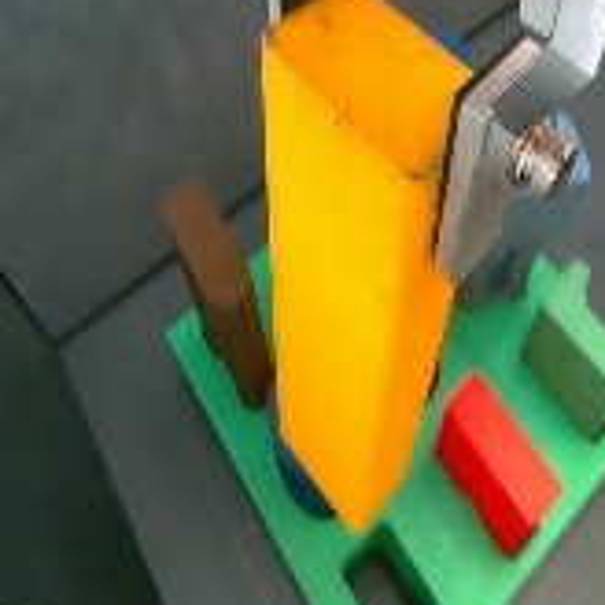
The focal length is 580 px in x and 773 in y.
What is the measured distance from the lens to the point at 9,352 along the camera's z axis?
0.389 meters

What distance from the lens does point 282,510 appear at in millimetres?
345

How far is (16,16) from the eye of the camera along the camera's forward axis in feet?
1.343

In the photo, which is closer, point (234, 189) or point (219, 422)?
point (219, 422)

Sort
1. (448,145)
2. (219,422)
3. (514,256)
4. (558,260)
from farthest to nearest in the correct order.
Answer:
1. (558,260)
2. (219,422)
3. (514,256)
4. (448,145)

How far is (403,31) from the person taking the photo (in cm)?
14.1

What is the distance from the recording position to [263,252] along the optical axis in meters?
0.414

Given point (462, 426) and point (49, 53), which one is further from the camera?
point (49, 53)

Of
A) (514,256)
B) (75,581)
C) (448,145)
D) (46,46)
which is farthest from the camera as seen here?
(46,46)

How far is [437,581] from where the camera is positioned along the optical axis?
32.2 cm

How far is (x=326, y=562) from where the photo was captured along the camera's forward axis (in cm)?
33.2

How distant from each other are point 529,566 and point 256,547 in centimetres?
17.1

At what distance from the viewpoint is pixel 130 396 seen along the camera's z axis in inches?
17.14

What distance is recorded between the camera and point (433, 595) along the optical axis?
0.321 metres

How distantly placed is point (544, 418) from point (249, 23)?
0.318 meters

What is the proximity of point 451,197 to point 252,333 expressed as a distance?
202 millimetres

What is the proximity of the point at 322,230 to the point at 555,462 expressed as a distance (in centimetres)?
25.4

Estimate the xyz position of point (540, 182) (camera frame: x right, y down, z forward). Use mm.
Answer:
(45, -17, 106)

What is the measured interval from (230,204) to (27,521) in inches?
9.54

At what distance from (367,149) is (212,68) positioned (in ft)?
1.212

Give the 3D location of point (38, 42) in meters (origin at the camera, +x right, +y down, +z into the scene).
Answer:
(-0.187, -0.139, 0.417)

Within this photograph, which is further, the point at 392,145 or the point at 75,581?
the point at 75,581

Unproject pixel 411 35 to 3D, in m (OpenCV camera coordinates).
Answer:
(0.027, -0.050, 0.141)
